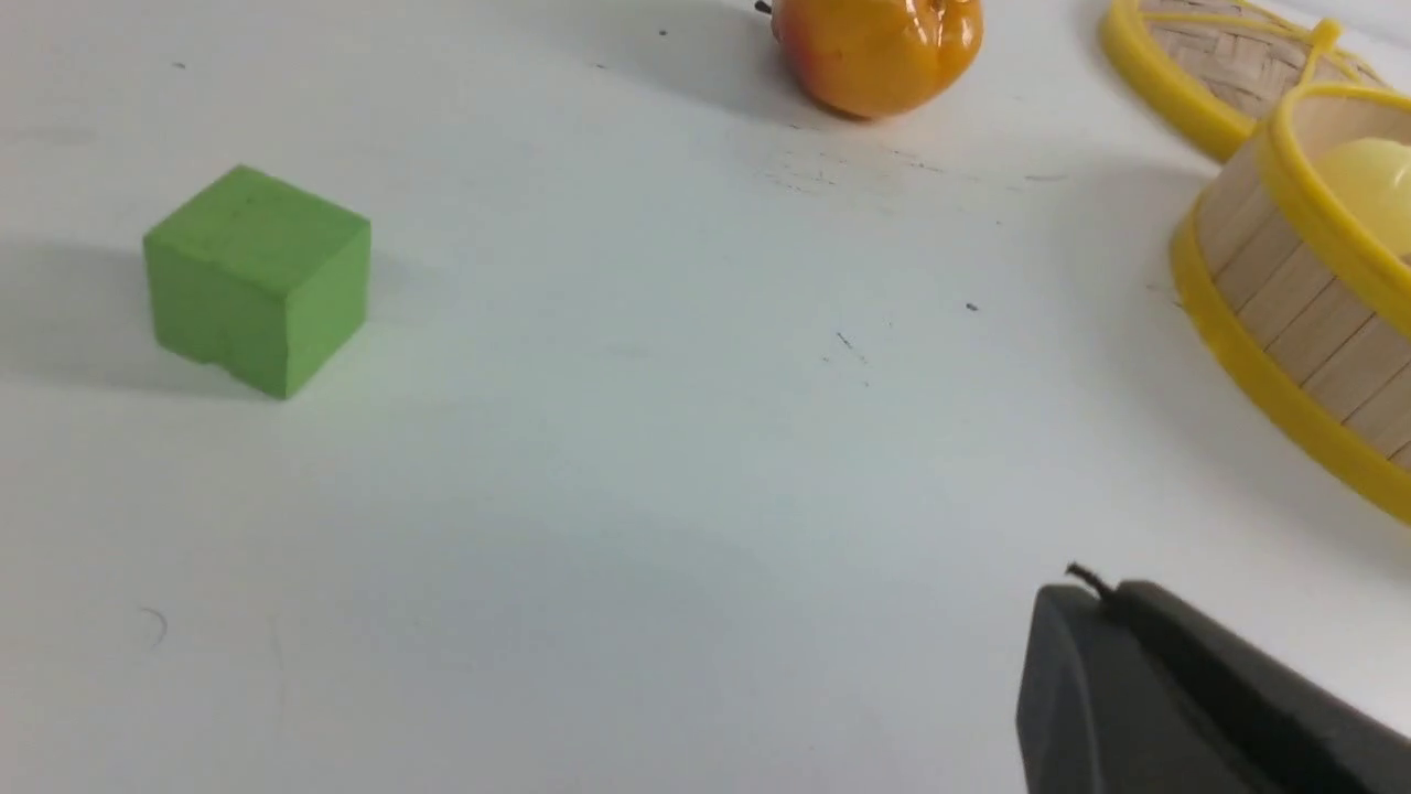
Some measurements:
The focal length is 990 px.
width across the green cube (centimetres): 5.4
the orange tangerine depth (from camera) (centimetres): 37.8
camera range to the green cube (centimetres): 21.9
est. distance the green cube at pixel (260, 277) to the orange tangerine at pixel (878, 50) (centimetres): 25.1
